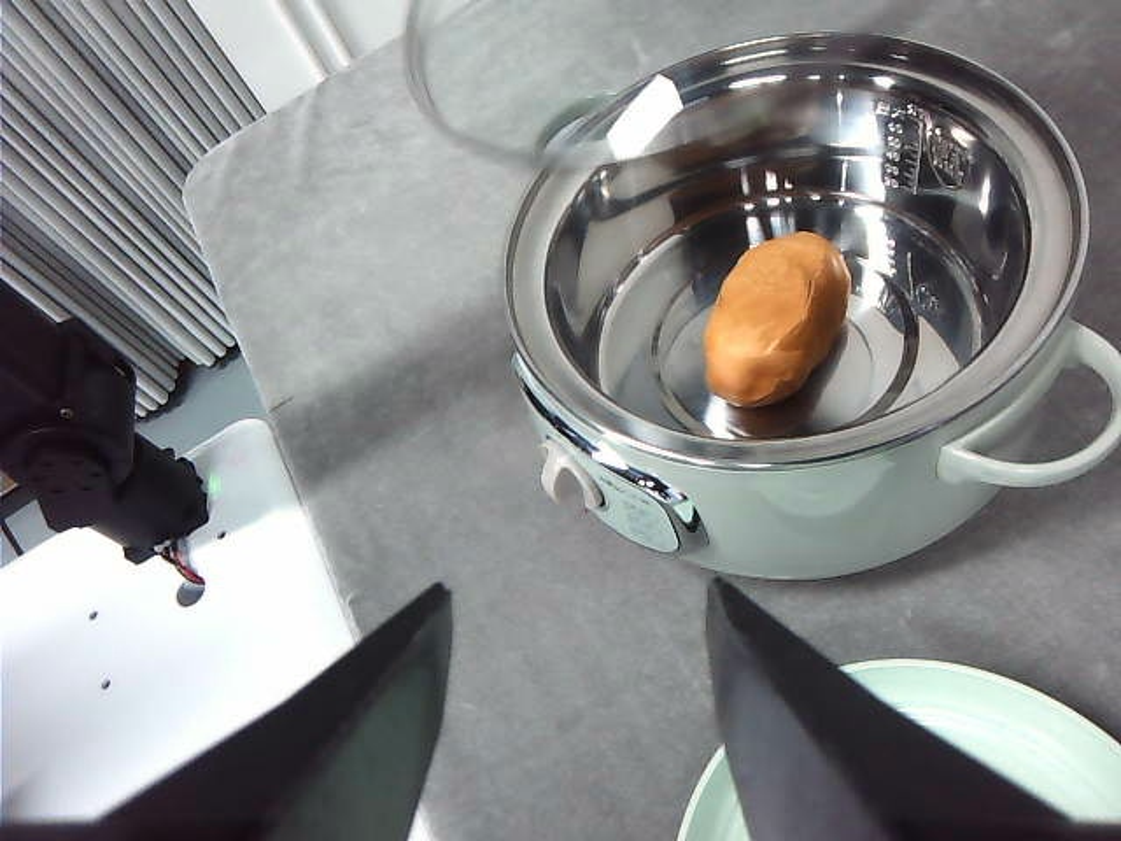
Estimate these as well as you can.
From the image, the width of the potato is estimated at 0.059 m.
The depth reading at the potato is 0.357 m.
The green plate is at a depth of 0.327 m.
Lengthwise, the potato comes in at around 0.088 m.
